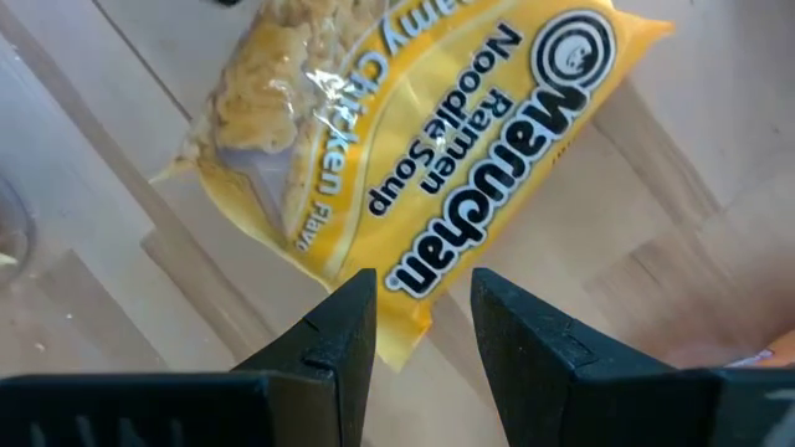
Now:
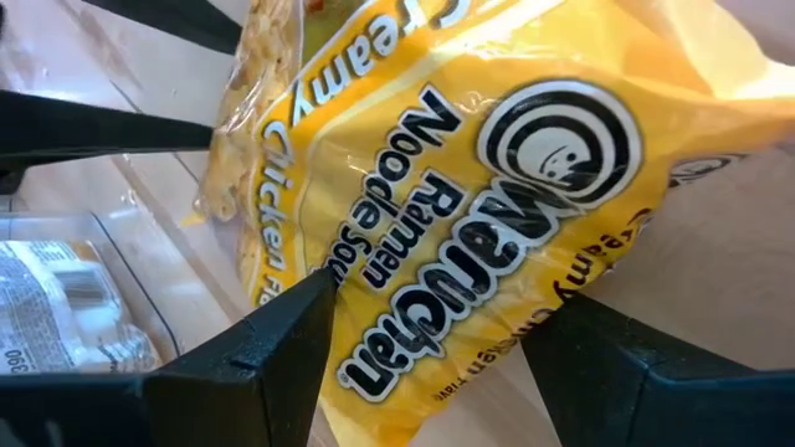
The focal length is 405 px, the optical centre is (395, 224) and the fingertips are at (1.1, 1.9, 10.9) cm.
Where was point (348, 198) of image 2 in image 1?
[422, 115]
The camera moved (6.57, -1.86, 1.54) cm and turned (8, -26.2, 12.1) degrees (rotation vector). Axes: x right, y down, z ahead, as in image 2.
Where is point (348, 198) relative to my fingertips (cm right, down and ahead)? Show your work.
Match in image 1: (422, 115)
Lens distortion: small
Without the rotation = (422, 115) rotated by (-8, 26.2, -12.1) degrees = (602, 139)
Shift in x = 602 - 348 = 254 px
Pixels from centre = 602 - 395 = 207 px
Depth = (focal length * move right - pixels from centre * move ahead) / shift = (405 * 6.57 - 207 * 1.54) / 254 = (2660.85 - 318.78) / 254 = 2342.07 / 254 = 9.2 cm
Right of the camera = (x - centre x) * depth / focal length = (348 - 395) * 9.2 / 405 = -1.1 cm
Down from the camera = (y - centre y) * depth / focal length = (198 - 224) * 9.2 / 405 = -0.6 cm
Offset = (right, down, depth) - fingertips = (-1.1, -0.6, 9.2) - (1.1, 1.9, 10.9) = (-2.2, -2.5, -1.7) cm
Would closing now pinch that exact spot? no
